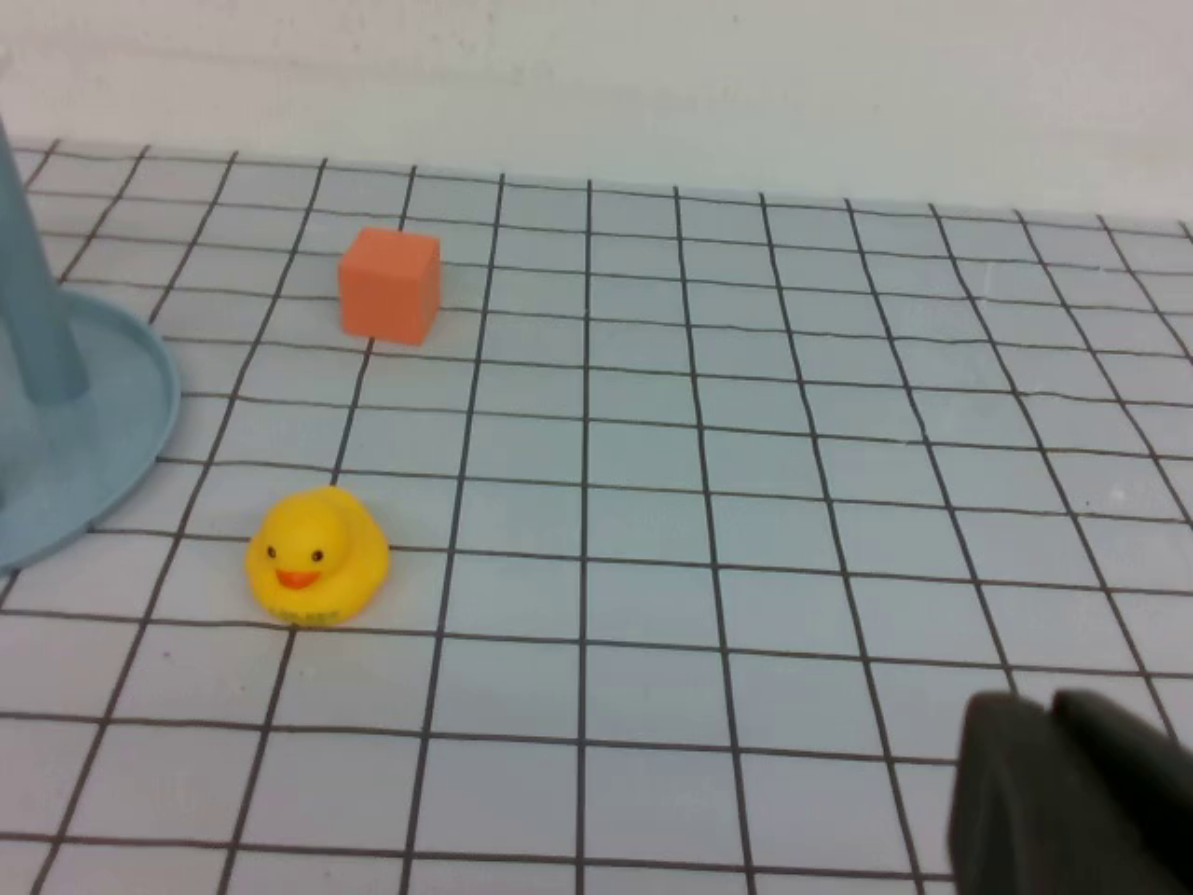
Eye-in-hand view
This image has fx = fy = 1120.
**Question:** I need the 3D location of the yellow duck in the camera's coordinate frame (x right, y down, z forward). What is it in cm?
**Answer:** (-8.5, 3.3, 36.4)

